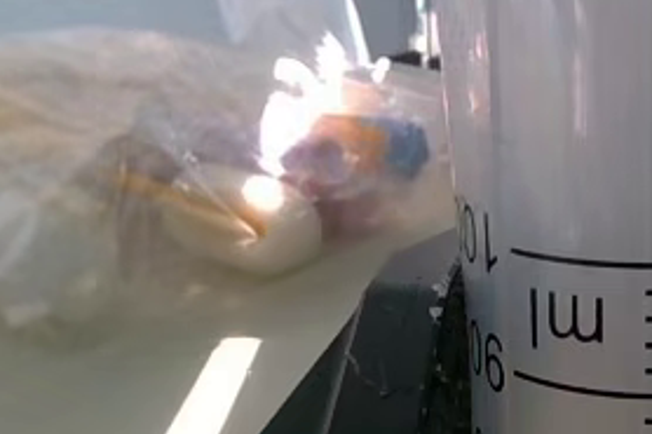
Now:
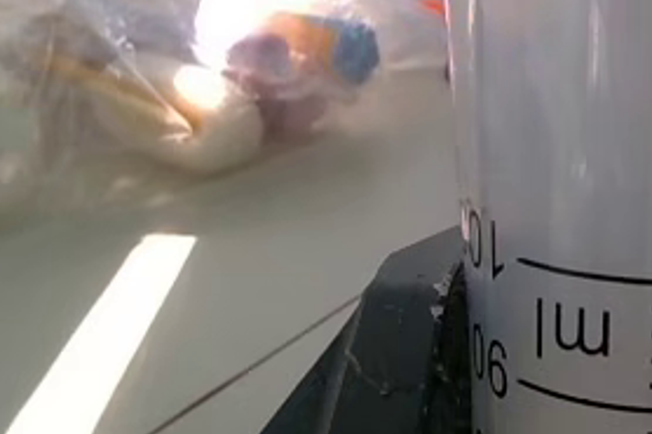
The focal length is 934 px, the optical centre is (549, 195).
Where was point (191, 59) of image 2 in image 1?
[253, 168]
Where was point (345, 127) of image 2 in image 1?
[400, 221]
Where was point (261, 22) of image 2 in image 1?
[315, 127]
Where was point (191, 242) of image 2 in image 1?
[259, 342]
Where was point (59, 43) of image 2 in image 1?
[131, 162]
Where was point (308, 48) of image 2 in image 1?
[361, 148]
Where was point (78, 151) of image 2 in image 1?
[152, 262]
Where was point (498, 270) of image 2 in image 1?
on the gripper
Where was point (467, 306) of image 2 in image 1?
on the gripper
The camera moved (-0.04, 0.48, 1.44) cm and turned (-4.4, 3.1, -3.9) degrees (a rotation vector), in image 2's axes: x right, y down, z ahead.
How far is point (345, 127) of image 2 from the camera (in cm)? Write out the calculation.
In image 1: (400, 221)
Lens distortion: small
With the camera's turn undone = (400, 221) rotated by (4.4, -3.1, 3.9) degrees = (348, 137)
Shift in y = 137 - 127 = 10 px
Pixels from centre = 137 - 195 = -58 px
Depth = (focal length * move down - pixels from centre * move ahead) / shift = (934 * 0.48 - (-58) * 1.44) / 10 = (448.32 - (-83.52)) / 10 = 531.84 / 10 = 53.2 cm
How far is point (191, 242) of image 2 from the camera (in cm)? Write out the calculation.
In image 1: (259, 342)
Lens distortion: small
With the camera's turn undone = (259, 342) rotated by (4.4, -3.1, 3.9) degrees = (198, 249)
Shift in x = 198 - 191 = 7 px, too small to triangulate
Depth: about 41.4 cm
